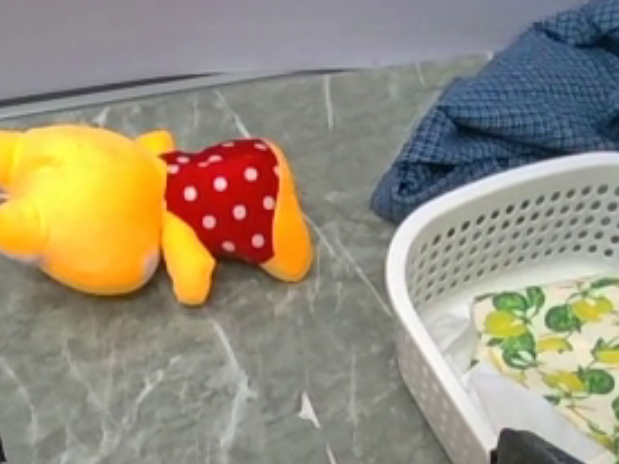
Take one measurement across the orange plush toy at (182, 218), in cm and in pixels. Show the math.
True size ≈ 18.2 cm
Edges: (3, 203), (308, 230)
Size in pixels = √((308 − 3)² + (230 − 203)²) = 306 px
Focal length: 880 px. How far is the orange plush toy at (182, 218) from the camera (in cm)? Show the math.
Distance = focal length × true size / size in pixels = 880 × 18.2 / 306 = 52.3 cm
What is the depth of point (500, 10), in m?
0.73
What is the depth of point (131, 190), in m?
0.51
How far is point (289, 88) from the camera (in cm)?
68.8
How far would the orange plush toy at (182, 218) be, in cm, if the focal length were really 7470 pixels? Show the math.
Distance = focal length × true size / size in pixels = 7470 × 18.2 / 306 = 444.3 cm
